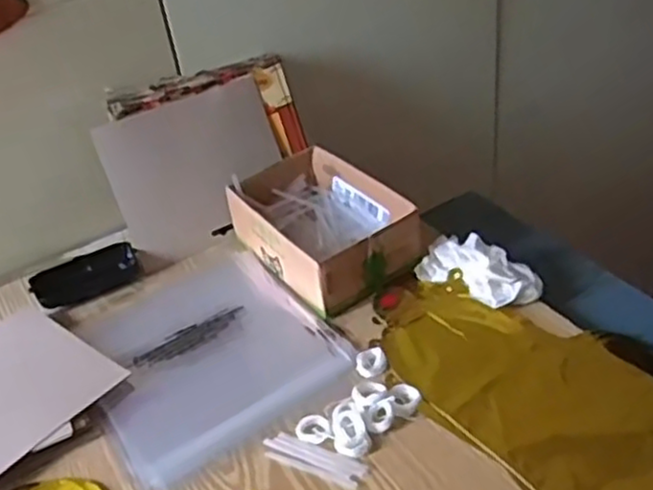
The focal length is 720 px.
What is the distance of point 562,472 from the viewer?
53.5 centimetres

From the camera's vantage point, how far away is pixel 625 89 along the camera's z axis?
1.38 meters

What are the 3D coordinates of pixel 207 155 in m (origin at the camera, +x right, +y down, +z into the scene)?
(-0.136, -0.102, 0.819)

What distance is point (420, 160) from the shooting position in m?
1.15

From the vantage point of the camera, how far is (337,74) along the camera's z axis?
1082mm

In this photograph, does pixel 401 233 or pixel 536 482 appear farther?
pixel 401 233

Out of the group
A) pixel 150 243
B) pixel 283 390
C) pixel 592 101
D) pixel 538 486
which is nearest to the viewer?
pixel 538 486

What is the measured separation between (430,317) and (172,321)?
10.08 inches

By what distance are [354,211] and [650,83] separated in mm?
869

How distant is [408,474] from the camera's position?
55.2cm

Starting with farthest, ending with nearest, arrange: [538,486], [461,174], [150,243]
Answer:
[461,174] > [150,243] > [538,486]

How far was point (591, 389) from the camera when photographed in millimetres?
599

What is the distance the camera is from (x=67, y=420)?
2.021 ft

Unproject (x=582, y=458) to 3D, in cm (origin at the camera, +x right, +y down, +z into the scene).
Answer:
(19.4, 16.1, 54.5)

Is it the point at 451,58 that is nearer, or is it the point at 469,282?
the point at 469,282

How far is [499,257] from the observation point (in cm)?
70.2

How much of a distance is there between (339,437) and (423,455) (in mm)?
67

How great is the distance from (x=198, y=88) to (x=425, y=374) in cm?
41.0

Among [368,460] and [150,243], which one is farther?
[150,243]

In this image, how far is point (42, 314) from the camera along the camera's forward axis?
738 millimetres

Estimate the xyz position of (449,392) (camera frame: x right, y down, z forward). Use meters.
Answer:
(0.105, 0.126, 0.614)

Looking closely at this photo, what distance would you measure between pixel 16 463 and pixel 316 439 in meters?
0.25

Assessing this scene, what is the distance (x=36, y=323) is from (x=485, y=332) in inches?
17.46
